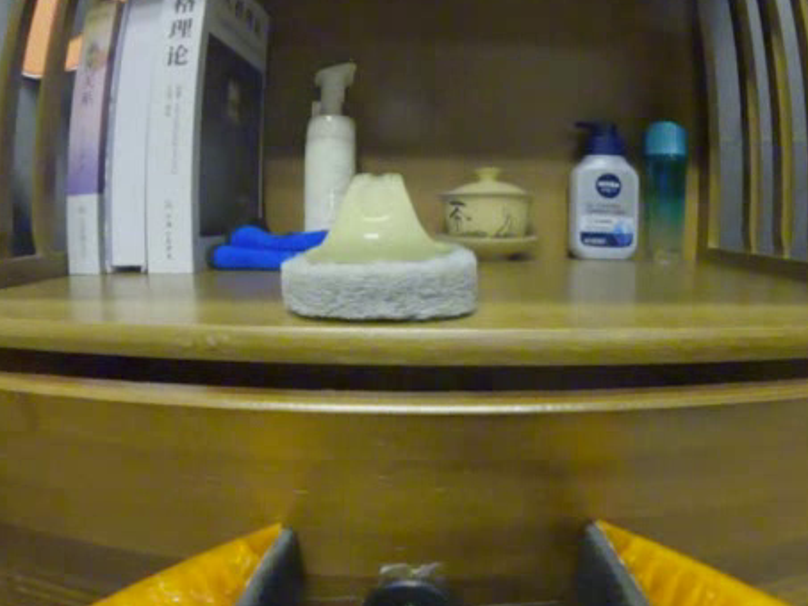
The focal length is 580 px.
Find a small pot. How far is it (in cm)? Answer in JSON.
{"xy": [486, 207], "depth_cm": 42.1}
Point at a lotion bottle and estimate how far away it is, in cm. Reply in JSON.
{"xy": [329, 163], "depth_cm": 44.4}
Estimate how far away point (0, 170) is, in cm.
26.5
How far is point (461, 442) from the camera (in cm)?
13.8
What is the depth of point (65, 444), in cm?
13.5
